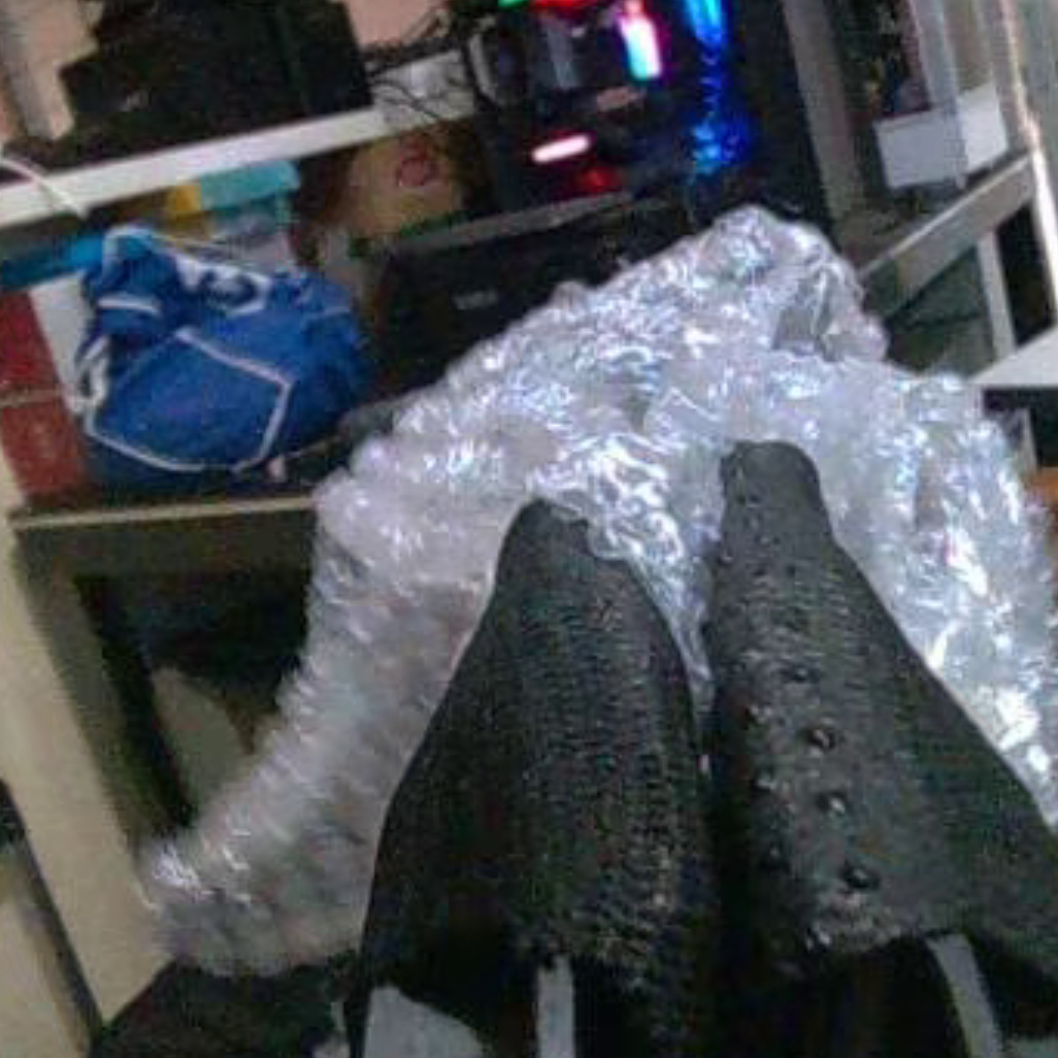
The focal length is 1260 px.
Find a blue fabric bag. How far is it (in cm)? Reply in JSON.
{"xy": [221, 363], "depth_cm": 108.3}
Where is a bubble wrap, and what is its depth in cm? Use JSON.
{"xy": [604, 406], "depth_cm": 10.9}
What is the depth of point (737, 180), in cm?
127.4
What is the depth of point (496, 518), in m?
0.10
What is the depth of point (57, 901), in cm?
123.4
